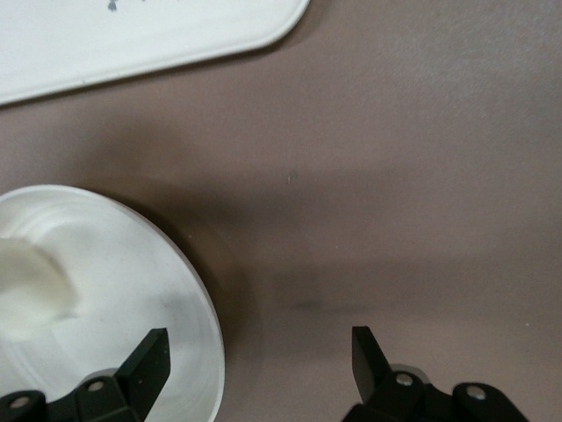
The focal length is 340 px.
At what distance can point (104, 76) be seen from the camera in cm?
19.0

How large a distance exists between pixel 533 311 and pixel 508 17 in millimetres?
142

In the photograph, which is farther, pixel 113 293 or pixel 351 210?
pixel 113 293

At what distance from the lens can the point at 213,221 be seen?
0.20 meters

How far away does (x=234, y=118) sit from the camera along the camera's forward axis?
0.606 ft

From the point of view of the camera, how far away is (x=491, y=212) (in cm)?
16.6

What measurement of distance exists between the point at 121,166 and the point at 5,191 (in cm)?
9.7

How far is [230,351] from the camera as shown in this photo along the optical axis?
0.22 metres

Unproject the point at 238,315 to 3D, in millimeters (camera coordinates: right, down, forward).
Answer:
(-28, 65, 214)

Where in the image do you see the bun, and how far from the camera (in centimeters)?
(31, 285), 23.6 centimeters

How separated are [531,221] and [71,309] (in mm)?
289

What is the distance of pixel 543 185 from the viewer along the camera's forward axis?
159mm

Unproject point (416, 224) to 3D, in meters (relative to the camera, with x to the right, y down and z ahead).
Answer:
(0.069, 0.006, 0.176)

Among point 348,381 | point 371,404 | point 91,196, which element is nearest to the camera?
point 371,404

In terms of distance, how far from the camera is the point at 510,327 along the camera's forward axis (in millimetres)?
177

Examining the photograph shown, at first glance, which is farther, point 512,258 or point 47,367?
point 47,367

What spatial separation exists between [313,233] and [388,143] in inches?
2.44

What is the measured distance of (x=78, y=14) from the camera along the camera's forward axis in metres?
0.19
